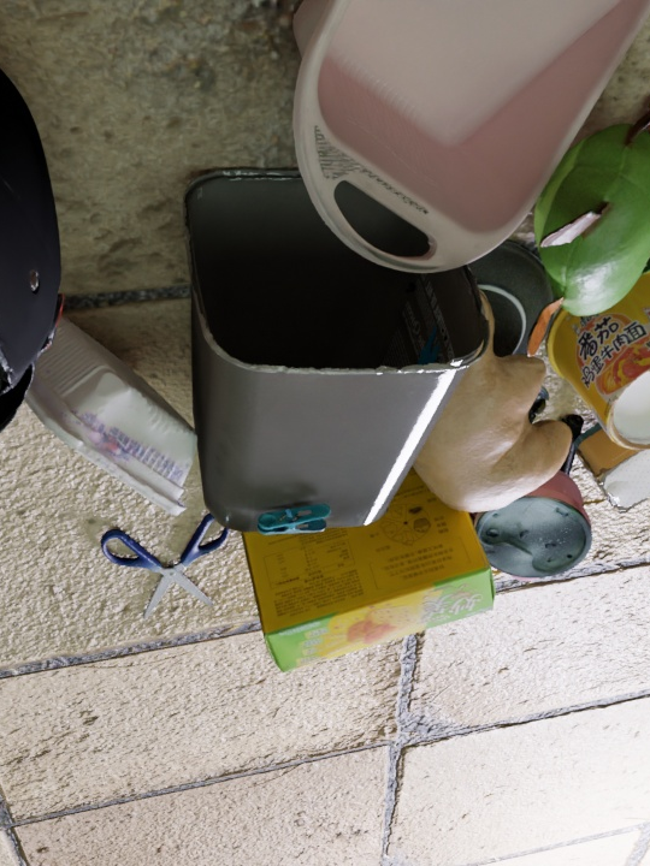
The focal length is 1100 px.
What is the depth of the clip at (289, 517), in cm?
82.8
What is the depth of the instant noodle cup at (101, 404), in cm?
82.4
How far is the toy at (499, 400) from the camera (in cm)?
94.2
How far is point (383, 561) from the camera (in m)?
0.99
